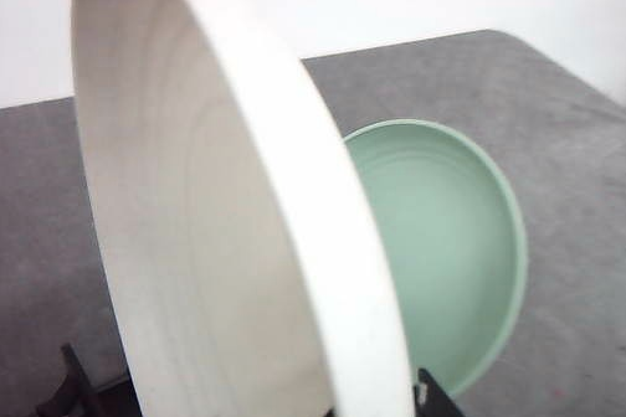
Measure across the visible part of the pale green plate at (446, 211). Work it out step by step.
Actual size ≈ 17.0 cm
Edges: (416, 120), (489, 364)
Size in the image = √((489 − 416)² + (364 − 120)²) = 255 px
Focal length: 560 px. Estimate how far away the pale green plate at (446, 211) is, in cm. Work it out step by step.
Distance = focal length × actual size / size in the image = 560 × 17.0 / 255 = 37.3 cm
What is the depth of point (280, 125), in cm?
7.6
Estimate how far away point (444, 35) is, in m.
0.898
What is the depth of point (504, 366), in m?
0.473
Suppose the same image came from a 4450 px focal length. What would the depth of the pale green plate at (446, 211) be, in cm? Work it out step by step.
Distance = focal length × actual size / size in the image = 4450 × 17.0 / 255 = 296.7 cm
